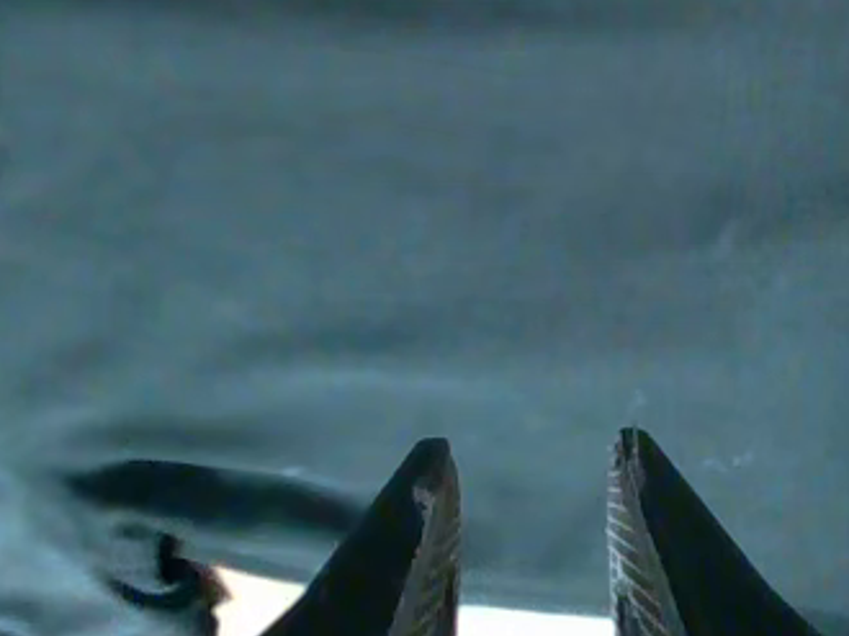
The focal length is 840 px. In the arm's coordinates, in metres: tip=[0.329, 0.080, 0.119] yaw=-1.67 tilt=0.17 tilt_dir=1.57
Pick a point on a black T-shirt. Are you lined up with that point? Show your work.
Black T-shirt: pixel (361, 93)
Where the gripper would land: (618, 113)
Error right in the picture: about -0.068 m
Error up in the picture: about 0.000 m
Picture right, in the arm's axes = (cos(yaw), sin(yaw)) = (cos(-1.67), sin(-1.67)) = (-0.099, -0.995)
Picture up, in the arm's axes = (-sin(yaw), cos(yaw)) = (0.995, -0.099)
Move = error right * picture right + error up * picture up = -0.068 * (-0.099, -0.995) + 0.000 * (0.995, -0.099) = (0.007, 0.068) m
Goal = tip + move = (0.329, 0.080) + (0.007, 0.068) = (0.336, 0.148) m
Length of the move = sqrt(0.007^2 + 0.068^2) = 0.068 m
Lined up (within 0.02 m)? 0.068 >= 0.02, so no
